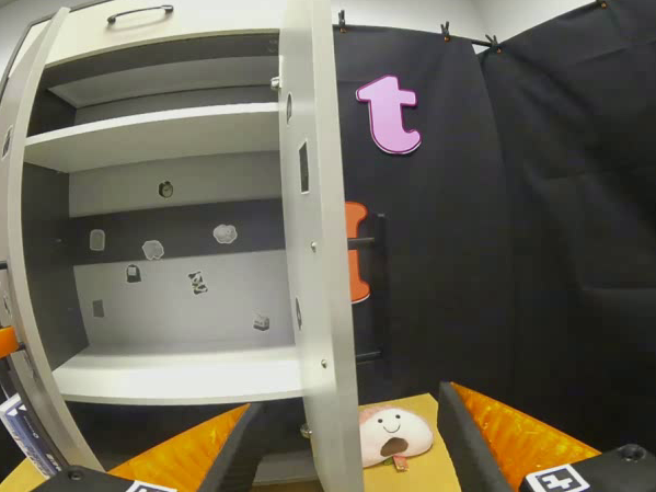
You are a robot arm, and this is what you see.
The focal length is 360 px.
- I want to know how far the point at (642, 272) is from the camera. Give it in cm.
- 57.8 cm
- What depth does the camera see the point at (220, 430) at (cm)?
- 11.5 cm
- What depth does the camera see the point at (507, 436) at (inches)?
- 3.4 in
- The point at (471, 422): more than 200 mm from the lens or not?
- no
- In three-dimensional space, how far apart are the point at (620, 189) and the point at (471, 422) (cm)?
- 86.9 cm
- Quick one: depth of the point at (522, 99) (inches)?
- 32.4 in
